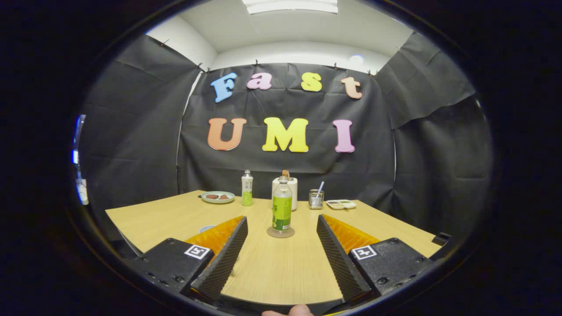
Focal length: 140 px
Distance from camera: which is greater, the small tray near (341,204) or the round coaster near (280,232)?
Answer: The small tray
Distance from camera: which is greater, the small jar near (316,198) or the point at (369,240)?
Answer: The small jar near (316,198)
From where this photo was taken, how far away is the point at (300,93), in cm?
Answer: 99.4 cm
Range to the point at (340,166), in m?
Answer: 0.931 m
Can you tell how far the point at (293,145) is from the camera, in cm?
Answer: 96.8 cm
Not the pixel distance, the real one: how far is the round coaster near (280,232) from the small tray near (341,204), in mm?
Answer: 437 mm
